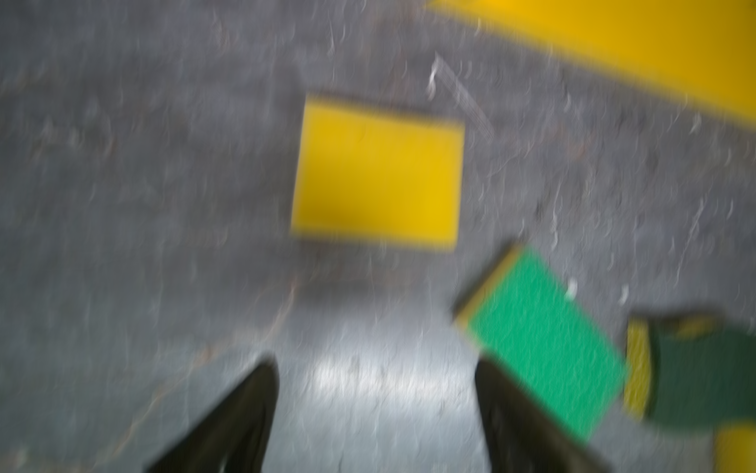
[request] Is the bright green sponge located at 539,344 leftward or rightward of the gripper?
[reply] Right.
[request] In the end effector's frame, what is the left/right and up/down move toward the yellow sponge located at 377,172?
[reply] Right by 0.1 in and up by 1.8 in.
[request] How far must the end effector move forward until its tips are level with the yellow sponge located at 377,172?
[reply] Approximately 3.5 in.
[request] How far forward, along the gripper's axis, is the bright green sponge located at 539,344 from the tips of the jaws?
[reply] Approximately 2.5 in.
